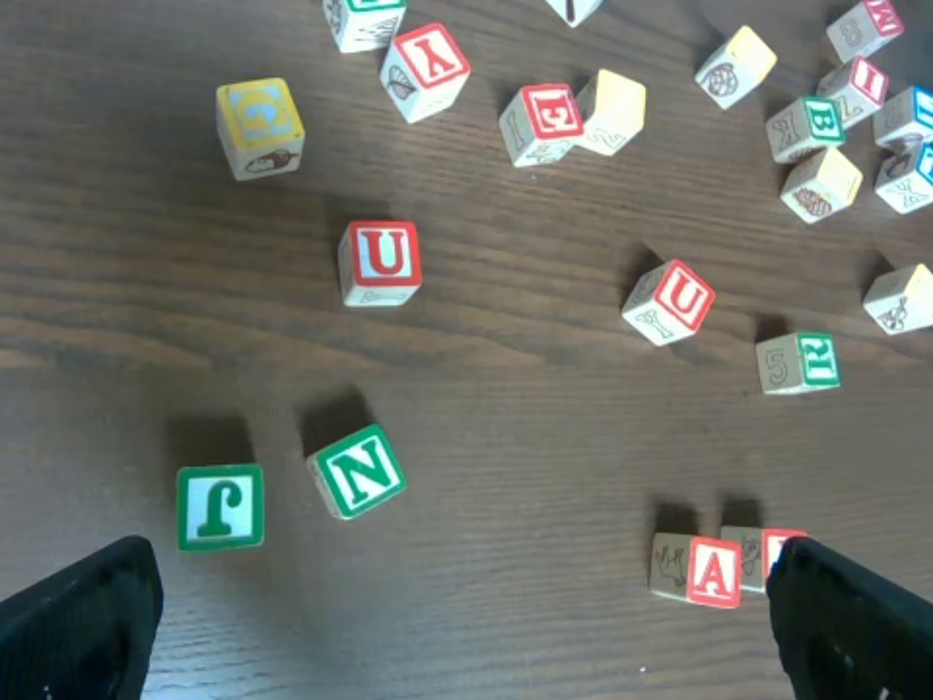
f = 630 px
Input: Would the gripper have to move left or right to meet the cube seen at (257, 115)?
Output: Left
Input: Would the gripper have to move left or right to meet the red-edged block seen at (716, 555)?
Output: Right
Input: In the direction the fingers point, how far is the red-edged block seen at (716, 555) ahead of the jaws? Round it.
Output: 16cm
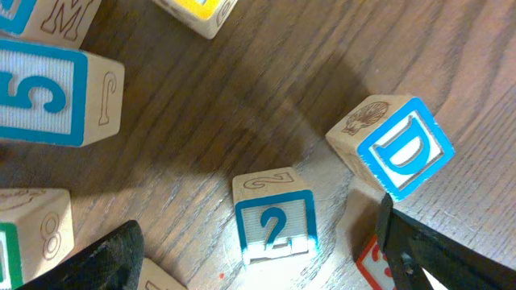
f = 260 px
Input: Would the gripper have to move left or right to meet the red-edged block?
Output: Right
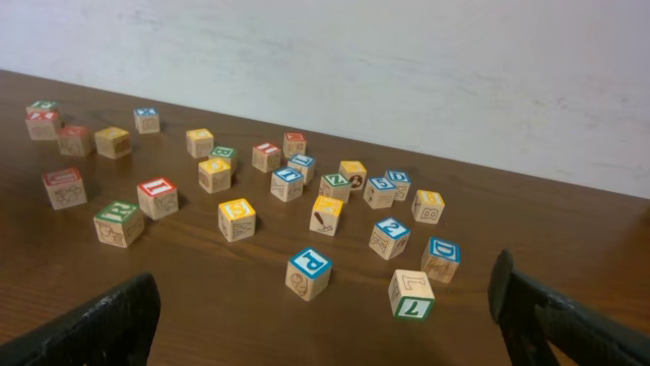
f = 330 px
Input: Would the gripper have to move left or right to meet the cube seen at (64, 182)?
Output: Left
